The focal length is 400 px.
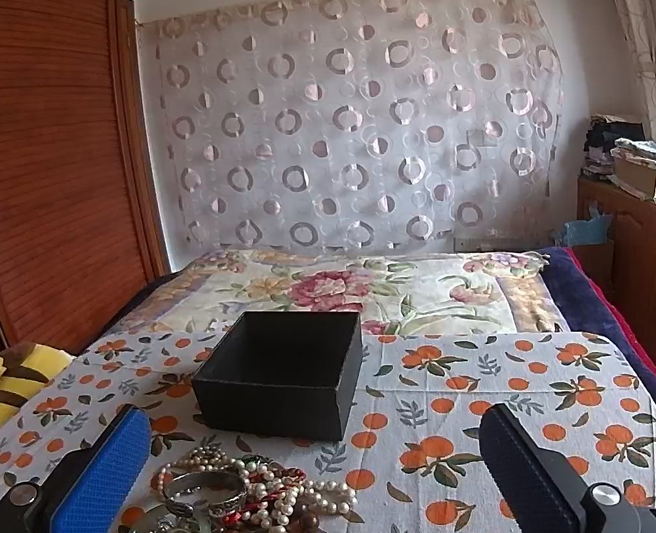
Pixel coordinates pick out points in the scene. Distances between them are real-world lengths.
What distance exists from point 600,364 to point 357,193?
76.12 inches

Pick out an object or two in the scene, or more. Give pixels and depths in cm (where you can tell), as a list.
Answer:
- silver bangle (204, 488)
- open black box (282, 373): 41.1 cm
- floral bedspread (351, 291): 128.1 cm
- orange-print cloth (482, 484)

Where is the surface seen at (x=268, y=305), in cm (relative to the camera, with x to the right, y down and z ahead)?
(-18.4, 12.1, 123.5)

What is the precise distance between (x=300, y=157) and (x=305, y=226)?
40.1 centimetres

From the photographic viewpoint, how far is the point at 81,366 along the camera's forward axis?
0.45 meters

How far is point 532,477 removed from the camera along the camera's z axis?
0.07 m

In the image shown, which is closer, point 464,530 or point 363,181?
point 464,530

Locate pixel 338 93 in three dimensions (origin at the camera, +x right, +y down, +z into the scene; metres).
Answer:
(0.061, -0.935, 2.041)

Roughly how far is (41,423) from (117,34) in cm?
141.2

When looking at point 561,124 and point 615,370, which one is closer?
point 615,370

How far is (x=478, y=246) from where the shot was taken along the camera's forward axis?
2177mm

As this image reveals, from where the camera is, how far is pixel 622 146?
4.657 feet

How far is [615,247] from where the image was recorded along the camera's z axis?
1.59 m

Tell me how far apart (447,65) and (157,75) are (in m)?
1.68

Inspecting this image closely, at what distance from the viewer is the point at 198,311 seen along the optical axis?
1156 mm

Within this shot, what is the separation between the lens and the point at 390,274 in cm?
137.5

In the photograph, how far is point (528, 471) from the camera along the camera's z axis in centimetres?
7.4

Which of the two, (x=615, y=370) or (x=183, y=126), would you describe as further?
(x=183, y=126)
